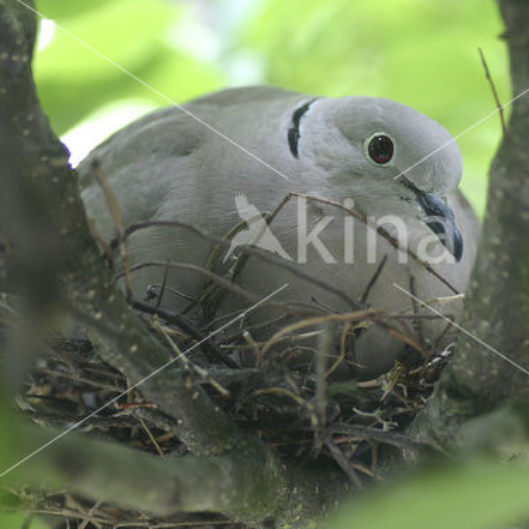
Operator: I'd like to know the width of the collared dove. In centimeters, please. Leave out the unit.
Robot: 10.5
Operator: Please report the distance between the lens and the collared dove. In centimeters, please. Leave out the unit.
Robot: 53.9
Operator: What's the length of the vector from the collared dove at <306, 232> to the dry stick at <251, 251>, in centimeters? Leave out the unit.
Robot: 5.9
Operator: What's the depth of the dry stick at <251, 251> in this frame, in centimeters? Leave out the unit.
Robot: 48.4
